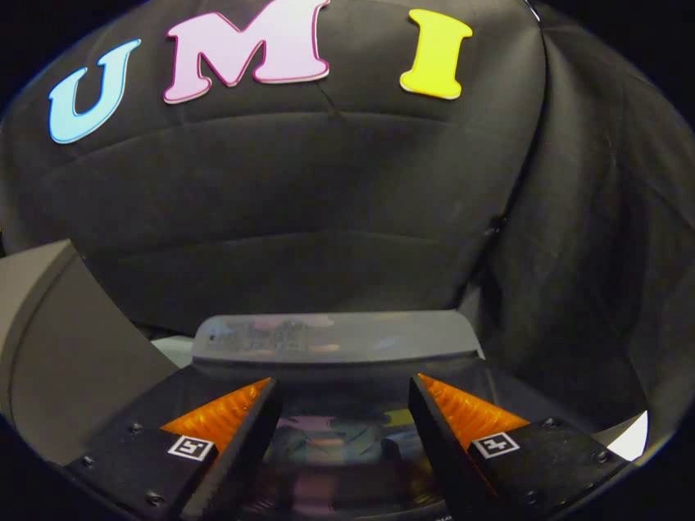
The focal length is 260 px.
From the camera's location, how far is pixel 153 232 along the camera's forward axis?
1.592 feet

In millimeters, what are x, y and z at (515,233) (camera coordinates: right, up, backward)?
(421, 81, -562)

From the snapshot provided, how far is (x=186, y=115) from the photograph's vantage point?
33.3cm

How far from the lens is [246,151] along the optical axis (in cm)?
41.8

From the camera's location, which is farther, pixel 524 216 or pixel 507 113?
pixel 524 216

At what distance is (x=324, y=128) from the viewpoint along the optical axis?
41.0 centimetres

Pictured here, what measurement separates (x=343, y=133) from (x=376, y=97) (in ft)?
0.32

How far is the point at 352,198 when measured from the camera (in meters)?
0.52

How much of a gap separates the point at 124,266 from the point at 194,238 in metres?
0.26

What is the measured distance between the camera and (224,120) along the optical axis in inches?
14.34

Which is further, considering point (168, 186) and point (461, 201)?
point (461, 201)

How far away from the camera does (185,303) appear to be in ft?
2.03

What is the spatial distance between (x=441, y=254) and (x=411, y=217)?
0.16 metres

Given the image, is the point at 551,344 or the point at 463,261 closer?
the point at 551,344

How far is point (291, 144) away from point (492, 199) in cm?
46.2

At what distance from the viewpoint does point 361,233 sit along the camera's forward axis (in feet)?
1.91

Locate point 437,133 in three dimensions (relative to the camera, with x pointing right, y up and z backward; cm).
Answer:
(17.1, 28.0, -43.0)
